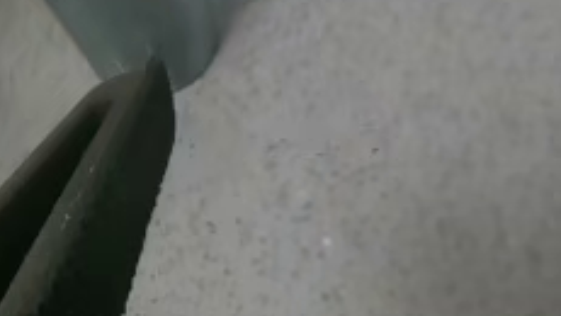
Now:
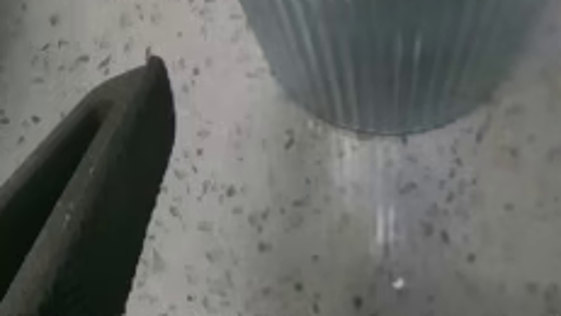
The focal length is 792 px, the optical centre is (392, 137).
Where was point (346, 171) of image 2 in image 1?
hidden
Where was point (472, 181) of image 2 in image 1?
[193, 113]
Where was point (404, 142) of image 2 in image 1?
hidden
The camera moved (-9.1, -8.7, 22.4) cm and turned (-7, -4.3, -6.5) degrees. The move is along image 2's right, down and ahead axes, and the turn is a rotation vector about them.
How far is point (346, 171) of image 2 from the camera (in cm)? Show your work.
Match in image 1: hidden, so can't triangulate
Depth by eye ≈ 20.4 cm
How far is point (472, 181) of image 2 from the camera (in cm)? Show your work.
Match in image 1: (193, 113)
Lens distortion: small
Without the rotation = (193, 113) rotated by (7, 4.3, 6.5) degrees = (262, -2)
Parallax in x = 262 - 472 = -210 px
Pixels from centre = 262 - 392 = -130 px
Depth = (focal length · move right - pixels from centre · move ahead) / parallax = (792 · (-9.1) - (-130) · 22.4) / (-210) = (-7207.2 - (-2912)) / (-210) = -4295.2 / (-210) = 20.5 cm
